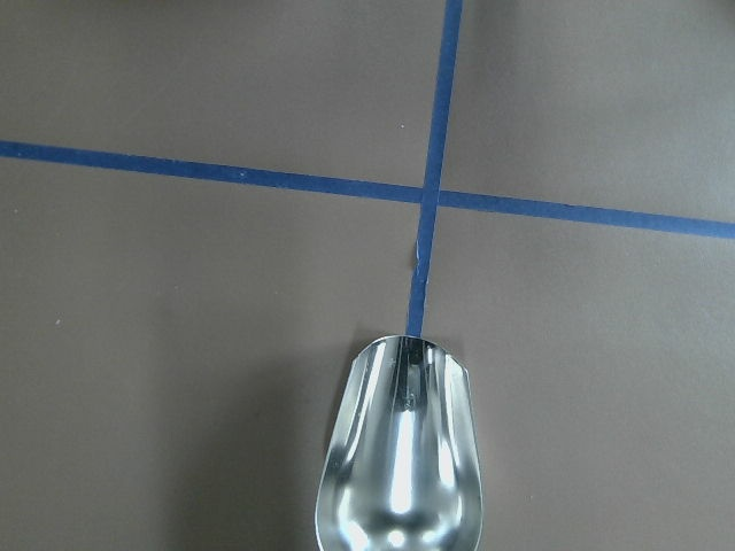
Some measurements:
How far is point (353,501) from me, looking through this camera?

Point (353,501) sits about 31.4cm away.

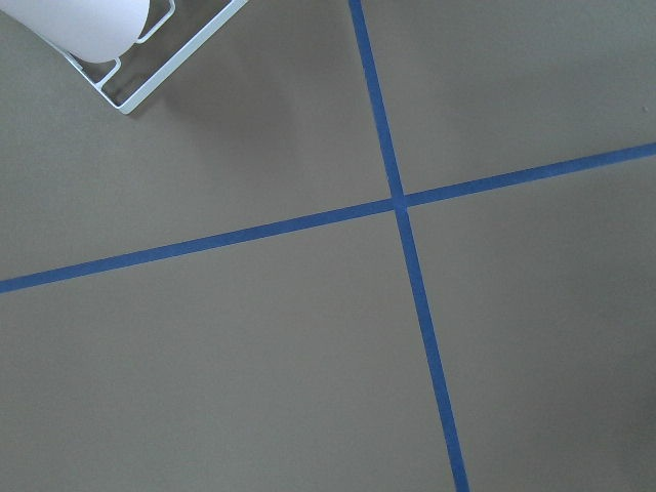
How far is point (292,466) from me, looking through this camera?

Point (292,466) sits about 37.0cm away.

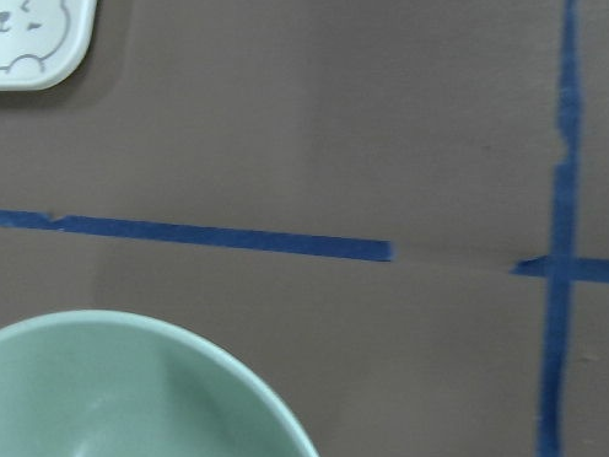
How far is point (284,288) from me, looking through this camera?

Point (284,288) sits about 27.8cm away.

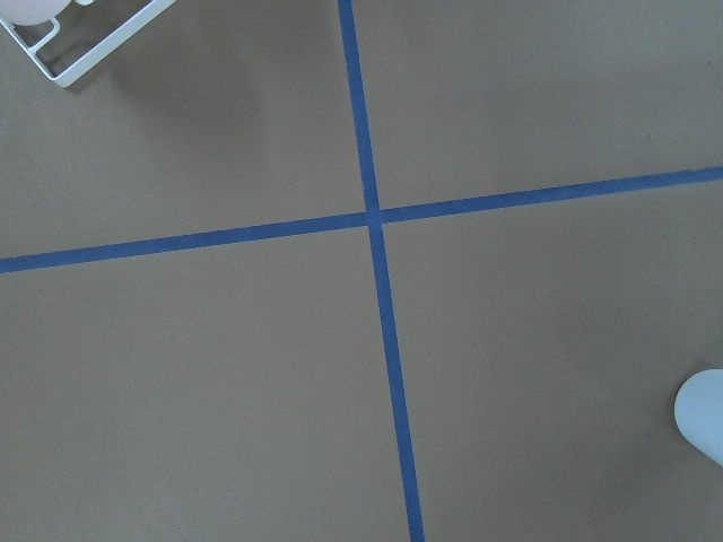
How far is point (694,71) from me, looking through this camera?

Point (694,71) sits about 38.2cm away.

